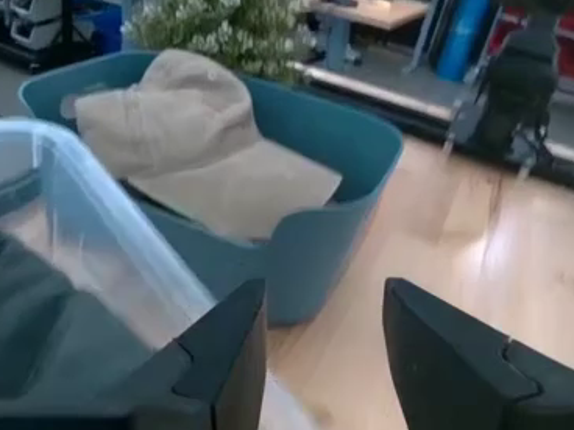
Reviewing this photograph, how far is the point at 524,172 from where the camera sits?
0.704m

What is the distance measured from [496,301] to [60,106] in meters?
0.427

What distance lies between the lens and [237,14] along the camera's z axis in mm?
494

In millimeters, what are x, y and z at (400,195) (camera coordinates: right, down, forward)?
(133, -23, 600)

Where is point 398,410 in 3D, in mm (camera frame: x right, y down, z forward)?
(75, 133, 341)

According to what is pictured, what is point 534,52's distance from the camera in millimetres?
646

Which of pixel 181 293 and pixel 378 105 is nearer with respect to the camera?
pixel 181 293

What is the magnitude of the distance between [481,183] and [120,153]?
49.1cm

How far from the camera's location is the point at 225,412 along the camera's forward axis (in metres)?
0.065

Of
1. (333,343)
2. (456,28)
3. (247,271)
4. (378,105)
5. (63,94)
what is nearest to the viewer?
(247,271)

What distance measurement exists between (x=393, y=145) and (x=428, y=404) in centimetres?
35.0

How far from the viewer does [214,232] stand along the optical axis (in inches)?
13.13

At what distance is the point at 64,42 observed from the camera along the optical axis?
9.660ft

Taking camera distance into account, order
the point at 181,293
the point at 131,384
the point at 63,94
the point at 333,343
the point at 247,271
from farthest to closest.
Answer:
1. the point at 63,94
2. the point at 333,343
3. the point at 247,271
4. the point at 181,293
5. the point at 131,384

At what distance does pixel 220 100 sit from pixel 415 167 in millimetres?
345

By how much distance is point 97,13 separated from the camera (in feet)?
9.855

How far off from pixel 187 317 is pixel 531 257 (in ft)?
1.522

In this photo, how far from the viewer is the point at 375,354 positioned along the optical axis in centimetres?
38.0

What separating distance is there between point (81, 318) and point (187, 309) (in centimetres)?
3.5

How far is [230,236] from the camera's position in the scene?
0.357m

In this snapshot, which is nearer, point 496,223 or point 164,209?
point 164,209

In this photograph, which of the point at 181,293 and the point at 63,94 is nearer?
the point at 181,293

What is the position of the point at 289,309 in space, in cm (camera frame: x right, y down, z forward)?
(0.1, 6.9, 36.7)
